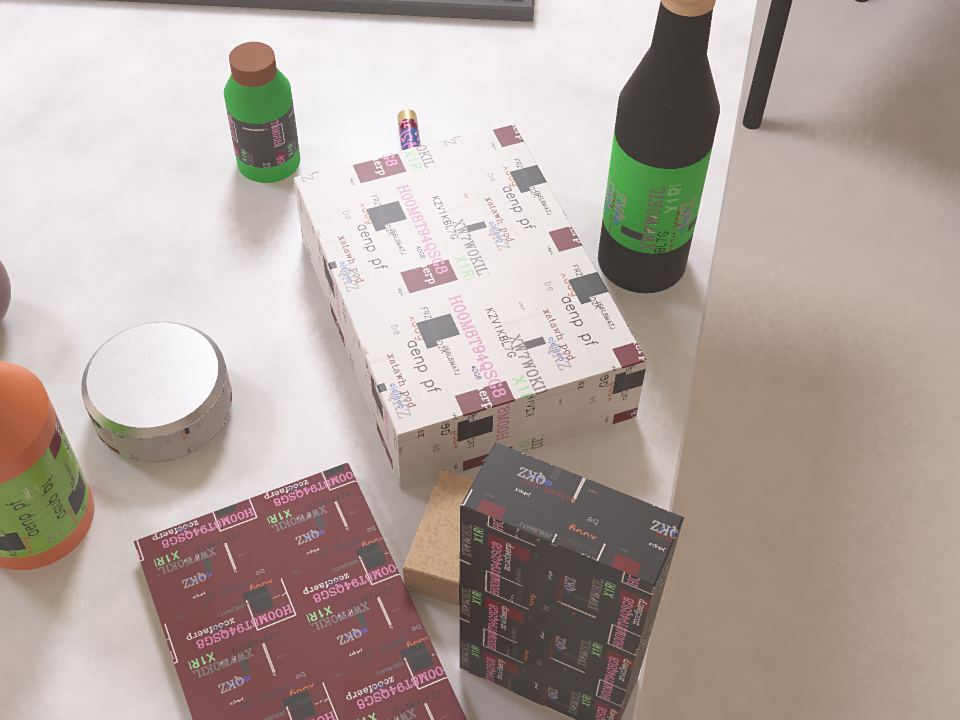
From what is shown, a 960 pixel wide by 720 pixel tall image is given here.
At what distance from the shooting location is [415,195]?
2.673 ft

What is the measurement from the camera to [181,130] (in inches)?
36.70

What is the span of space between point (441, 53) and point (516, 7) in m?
0.071

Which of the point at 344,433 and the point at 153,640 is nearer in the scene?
the point at 153,640

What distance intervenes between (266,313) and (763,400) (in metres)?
0.964

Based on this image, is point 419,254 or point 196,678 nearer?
point 196,678

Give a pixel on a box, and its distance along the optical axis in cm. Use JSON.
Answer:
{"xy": [438, 542], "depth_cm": 70.3}

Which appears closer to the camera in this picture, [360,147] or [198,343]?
[198,343]

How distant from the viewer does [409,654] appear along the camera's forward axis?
68.0 centimetres

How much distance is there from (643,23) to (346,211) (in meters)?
0.343

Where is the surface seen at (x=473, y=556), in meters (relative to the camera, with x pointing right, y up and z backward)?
(-0.003, -0.089, -0.579)

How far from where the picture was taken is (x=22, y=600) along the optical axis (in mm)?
709

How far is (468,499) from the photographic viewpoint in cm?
55.0

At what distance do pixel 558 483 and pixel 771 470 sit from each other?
42.70 inches

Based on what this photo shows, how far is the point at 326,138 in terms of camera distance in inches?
36.59

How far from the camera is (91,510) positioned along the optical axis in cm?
73.7

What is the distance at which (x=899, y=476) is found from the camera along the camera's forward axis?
158.4 centimetres

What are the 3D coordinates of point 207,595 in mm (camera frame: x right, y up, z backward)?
(-149, -129, -699)
